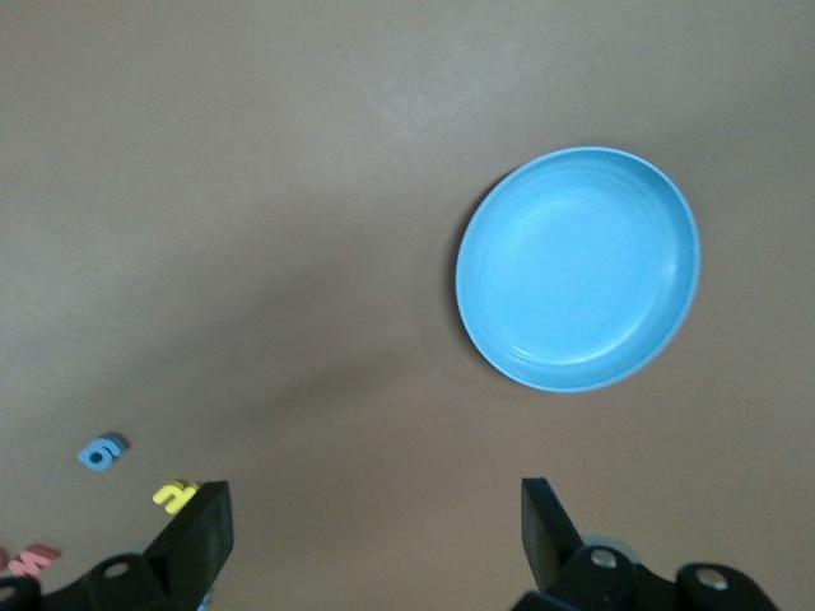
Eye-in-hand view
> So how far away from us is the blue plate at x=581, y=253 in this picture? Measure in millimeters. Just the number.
403
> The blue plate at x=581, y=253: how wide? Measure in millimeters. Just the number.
195
